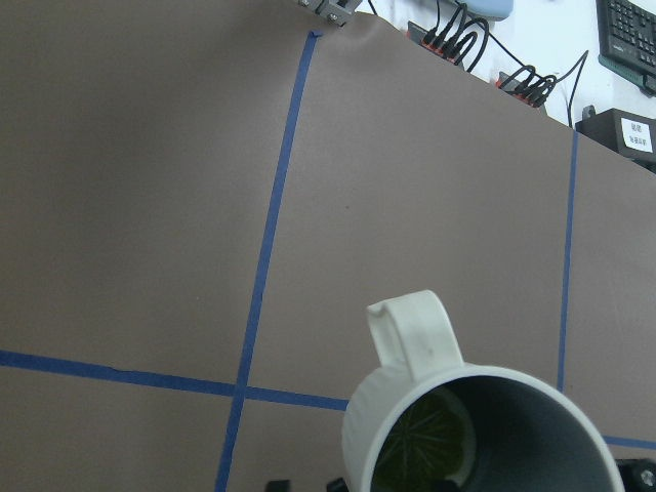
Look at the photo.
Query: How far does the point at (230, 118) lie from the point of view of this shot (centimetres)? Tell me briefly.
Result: Looks like 42.7cm.
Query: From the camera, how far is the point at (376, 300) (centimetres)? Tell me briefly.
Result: It's roughly 47.1cm from the lens.
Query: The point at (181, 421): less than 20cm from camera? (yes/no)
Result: No.
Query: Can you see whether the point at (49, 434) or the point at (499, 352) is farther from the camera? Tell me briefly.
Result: The point at (499, 352) lies farther out.
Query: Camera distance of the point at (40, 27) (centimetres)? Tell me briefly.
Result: Its depth is about 36.6cm.
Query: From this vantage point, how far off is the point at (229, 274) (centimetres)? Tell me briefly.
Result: It's about 40.7cm away.
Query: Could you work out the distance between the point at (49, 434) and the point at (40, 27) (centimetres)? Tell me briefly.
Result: I get 30.5cm.
